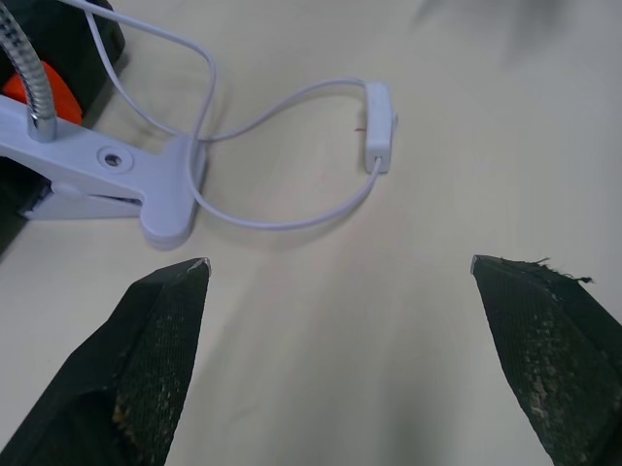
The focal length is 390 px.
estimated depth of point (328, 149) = 24.3 centimeters.
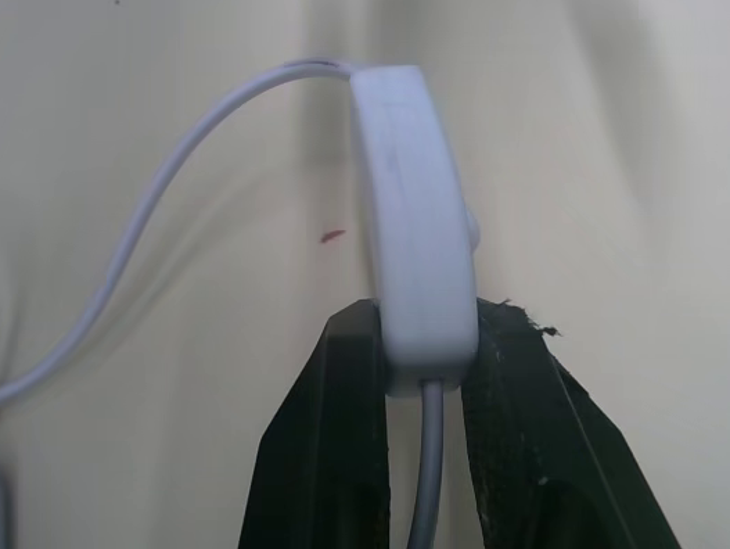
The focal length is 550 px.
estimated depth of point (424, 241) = 7.8 centimeters.
